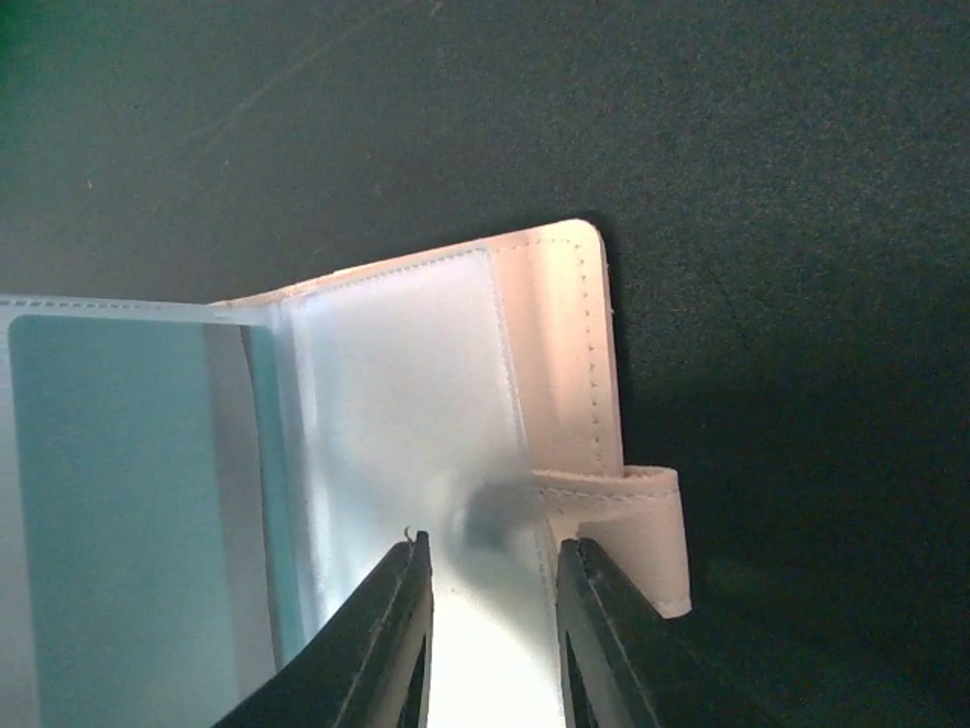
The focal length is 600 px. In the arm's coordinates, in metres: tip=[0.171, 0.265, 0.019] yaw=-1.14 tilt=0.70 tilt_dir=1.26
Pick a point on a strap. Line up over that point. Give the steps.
Strap: at (637, 531)
Where the gripper would land: (508, 565)
Error right in the picture ≈ 0.022 m
Error up in the picture ≈ 0.010 m
Picture right, in the arm's axes = (cos(yaw), sin(yaw)) = (cos(-1.14), sin(-1.14)) = (0.418, -0.909)
Picture up, in the arm's axes = (-sin(yaw), cos(yaw)) = (0.909, 0.418)
Move = error right × picture right + error up × picture up = 0.022 × (0.418, -0.909) + 0.010 × (0.909, 0.418) = (0.018, -0.016) m
Goal = tip + move = (0.171, 0.265) + (0.018, -0.016) = (0.189, 0.249) m
Length of the move = √(0.018² + (-0.016)²) = 0.024 m
Lined up to begin with (within 0.02 m)? 0.024 ≥ 0.02, so no
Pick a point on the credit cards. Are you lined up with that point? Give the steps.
Credit cards: at (122, 501)
Where the gripper would land: (508, 565)
Error right in the picture ≈ -0.052 m
Error up in the picture ≈ 0.012 m
Picture right, in the arm's axes = (cos(yaw), sin(yaw)) = (cos(-1.14), sin(-1.14)) = (0.418, -0.909)
Picture up, in the arm's axes = (-sin(yaw), cos(yaw)) = (0.909, 0.418)
Move = error right × picture right + error up × picture up = -0.052 × (0.418, -0.909) + 0.012 × (0.909, 0.418) = (-0.011, 0.052) m
Goal = tip + move = (0.171, 0.265) + (-0.011, 0.052) = (0.160, 0.317) m
Length of the move = √((-0.011)² + 0.052²) = 0.053 m
Lined up (within 0.02 m)? 0.053 ≥ 0.02, so no
